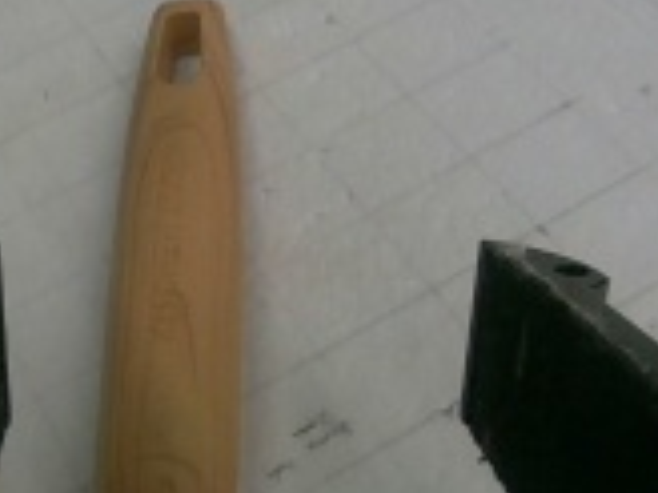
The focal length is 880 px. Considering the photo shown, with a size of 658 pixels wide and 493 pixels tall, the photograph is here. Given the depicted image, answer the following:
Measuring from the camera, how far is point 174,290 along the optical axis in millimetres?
143

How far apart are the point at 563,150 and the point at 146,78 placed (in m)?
0.082

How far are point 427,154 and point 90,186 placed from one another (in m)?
0.067

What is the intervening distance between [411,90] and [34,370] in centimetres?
9.5

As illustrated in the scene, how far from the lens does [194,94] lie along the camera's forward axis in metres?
0.169

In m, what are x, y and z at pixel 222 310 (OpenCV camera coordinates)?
(-0.018, 0.011, 0.145)

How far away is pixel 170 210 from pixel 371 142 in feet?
0.155

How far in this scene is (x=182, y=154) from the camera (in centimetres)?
16.1

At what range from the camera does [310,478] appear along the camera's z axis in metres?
0.144

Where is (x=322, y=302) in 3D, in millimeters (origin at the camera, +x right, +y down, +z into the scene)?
(-2, 10, 161)

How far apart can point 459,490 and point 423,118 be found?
76 millimetres

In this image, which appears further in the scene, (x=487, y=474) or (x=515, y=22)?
(x=515, y=22)

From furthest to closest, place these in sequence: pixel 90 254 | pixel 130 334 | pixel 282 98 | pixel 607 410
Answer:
1. pixel 282 98
2. pixel 90 254
3. pixel 130 334
4. pixel 607 410

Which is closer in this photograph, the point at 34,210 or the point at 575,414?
the point at 575,414

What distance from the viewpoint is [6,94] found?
0.614 ft

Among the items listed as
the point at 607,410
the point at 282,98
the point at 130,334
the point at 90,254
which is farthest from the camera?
the point at 282,98

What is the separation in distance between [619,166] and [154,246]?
0.292ft

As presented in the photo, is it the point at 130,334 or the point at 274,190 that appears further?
the point at 274,190

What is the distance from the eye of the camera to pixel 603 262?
166 millimetres

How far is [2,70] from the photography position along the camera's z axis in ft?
0.627

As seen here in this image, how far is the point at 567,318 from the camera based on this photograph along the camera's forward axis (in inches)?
3.27

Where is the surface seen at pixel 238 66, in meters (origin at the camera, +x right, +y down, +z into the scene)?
(-0.020, -0.039, 0.191)

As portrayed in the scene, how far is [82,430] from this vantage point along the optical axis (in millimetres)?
147
